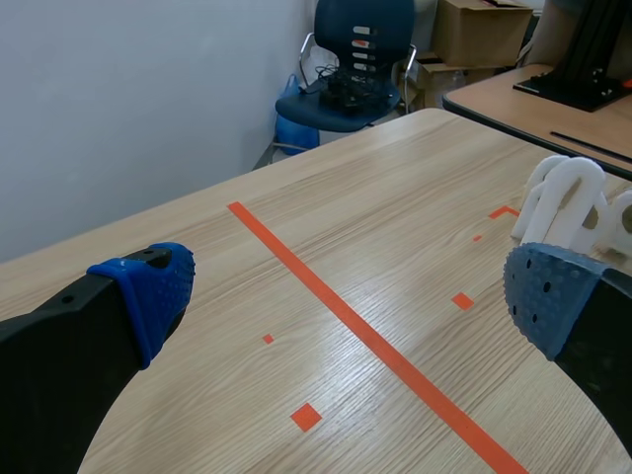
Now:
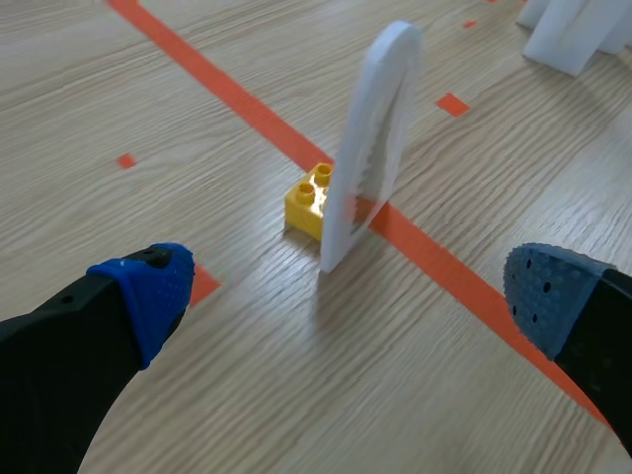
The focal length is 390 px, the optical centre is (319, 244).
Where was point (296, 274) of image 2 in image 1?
[364, 413]
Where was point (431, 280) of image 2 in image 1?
[443, 422]
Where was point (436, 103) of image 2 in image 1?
[452, 299]
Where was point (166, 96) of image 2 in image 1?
[288, 295]
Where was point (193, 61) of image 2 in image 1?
[302, 271]
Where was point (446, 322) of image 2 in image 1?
[452, 449]
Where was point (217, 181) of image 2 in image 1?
[319, 352]
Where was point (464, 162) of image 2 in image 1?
[468, 343]
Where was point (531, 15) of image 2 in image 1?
[520, 228]
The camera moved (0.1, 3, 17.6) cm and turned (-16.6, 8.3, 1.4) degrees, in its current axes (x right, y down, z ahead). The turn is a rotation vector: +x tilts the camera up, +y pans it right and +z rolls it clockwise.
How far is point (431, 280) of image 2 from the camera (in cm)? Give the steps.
In image 1: (443, 422)
Lens distortion: small
Corrected for the turn = (443, 422) rotated by (16.6, -8.3, -1.4) degrees = (378, 293)
Shift in x = 378 - 431 = -53 px
Pixels from centre = 378 - 319 = 59 px
Depth = (focal length · move right - pixels from centre · move ahead) / shift = (390 · 0.1 - 59 · 17.6) / (-53) = (39 - 1038.4) / (-53) = -999.4 / (-53) = 18.9 cm
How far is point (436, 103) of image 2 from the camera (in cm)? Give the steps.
In image 1: (452, 299)
Lens distortion: small
Corrected for the turn = (452, 299) rotated by (16.6, -8.3, -1.4) degrees = (391, 183)
Shift in y = 183 - 103 = 80 px
Pixels from centre = 183 - 244 = -61 px
Depth = (focal length · move down - pixels from centre · move ahead) / shift = (390 · 3 - (-61) · 17.6) / 80 = (1170 - (-1073.6)) / 80 = 2243.6 / 80 = 28.0 cm
